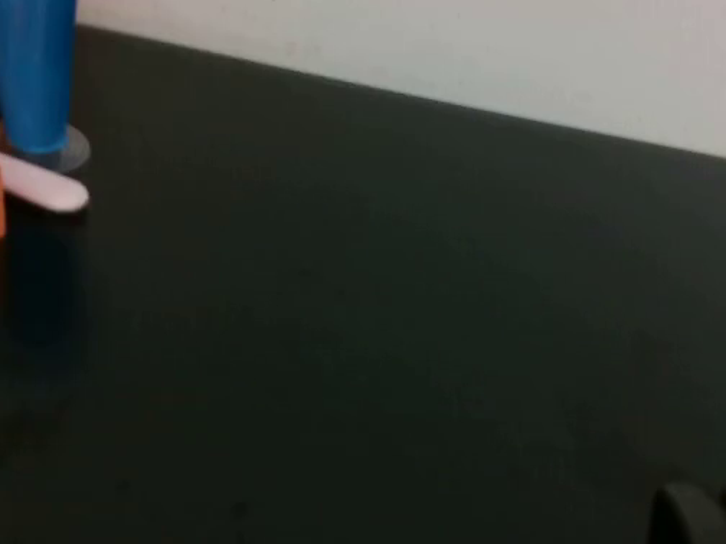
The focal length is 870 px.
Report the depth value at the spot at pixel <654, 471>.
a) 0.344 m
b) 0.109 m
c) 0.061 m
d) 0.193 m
a) 0.344 m

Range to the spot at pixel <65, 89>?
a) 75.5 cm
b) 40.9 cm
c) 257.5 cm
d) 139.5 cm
b) 40.9 cm

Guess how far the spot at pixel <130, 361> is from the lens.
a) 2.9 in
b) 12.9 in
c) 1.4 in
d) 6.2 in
b) 12.9 in

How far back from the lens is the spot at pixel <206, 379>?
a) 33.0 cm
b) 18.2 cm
a) 33.0 cm

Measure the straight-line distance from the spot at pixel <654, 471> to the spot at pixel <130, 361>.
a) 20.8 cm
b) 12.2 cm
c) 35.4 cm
a) 20.8 cm

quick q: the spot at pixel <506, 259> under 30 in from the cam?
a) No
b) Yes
b) Yes

